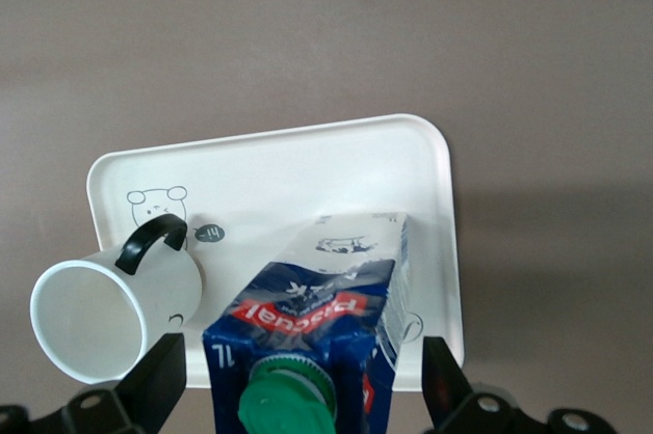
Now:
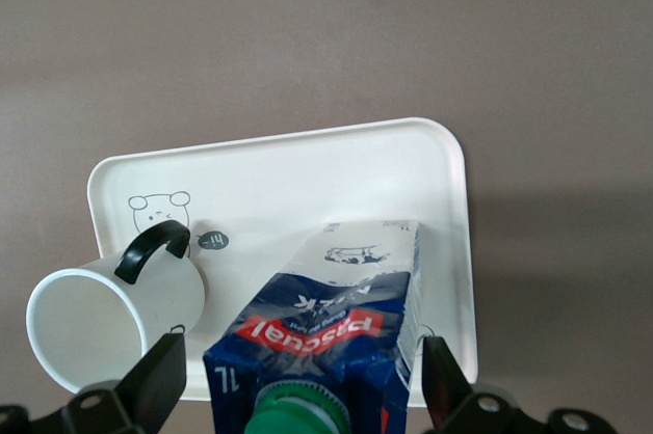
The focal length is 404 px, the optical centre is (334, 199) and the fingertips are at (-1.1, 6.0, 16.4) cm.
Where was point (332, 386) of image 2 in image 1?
[318, 360]
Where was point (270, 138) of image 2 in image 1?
[264, 134]
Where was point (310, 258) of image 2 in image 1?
[302, 248]
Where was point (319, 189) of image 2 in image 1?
[311, 183]
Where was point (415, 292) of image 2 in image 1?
[403, 281]
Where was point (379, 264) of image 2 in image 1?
[366, 253]
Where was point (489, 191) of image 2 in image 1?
[475, 185]
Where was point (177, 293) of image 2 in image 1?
[175, 283]
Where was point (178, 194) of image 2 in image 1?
[175, 189]
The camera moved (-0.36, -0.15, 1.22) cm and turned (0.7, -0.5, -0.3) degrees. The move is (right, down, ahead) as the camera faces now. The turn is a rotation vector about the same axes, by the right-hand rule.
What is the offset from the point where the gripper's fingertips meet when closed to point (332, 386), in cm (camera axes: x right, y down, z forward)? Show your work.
Match in image 1: (318, 360)
Lens distortion: small, but the shift is too small to rely on once the turn is undone
Estimated depth ~ 12.2 cm
Right of the camera = (x - centre x) * depth / focal length = (332 - 334) * 12.2 / 404 = -0.1 cm
Down from the camera = (y - centre y) * depth / focal length = (386 - 199) * 12.2 / 404 = 5.6 cm
From the fingertips = (right, down, depth) - fingertips = (-0.1, 5.6, 12.2) - (-1.1, 6.0, 16.4) = (1.0, -0.4, -4.2) cm
Is that point where the fingertips would close? maybe
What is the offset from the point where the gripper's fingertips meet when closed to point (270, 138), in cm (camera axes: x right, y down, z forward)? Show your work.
Match in image 1: (264, 134)
Lens distortion: small
Without the rotation = (264, 134) rotated by (-0.7, 0.5, 0.3) degrees = (268, 139)
Parallax in x = 268 - 270 = -2 px, too small to triangulate
Estimated depth ~ 29.9 cm
Right of the camera = (x - centre x) * depth / focal length = (270 - 334) * 29.9 / 404 = -4.7 cm
Down from the camera = (y - centre y) * depth / focal length = (138 - 199) * 29.9 / 404 = -4.5 cm
From the fingertips = (right, down, depth) - fingertips = (-4.7, -4.5, 29.9) - (-1.1, 6.0, 16.4) = (-3.6, -10.5, 13.5) cm
Is that point where the fingertips would close? no
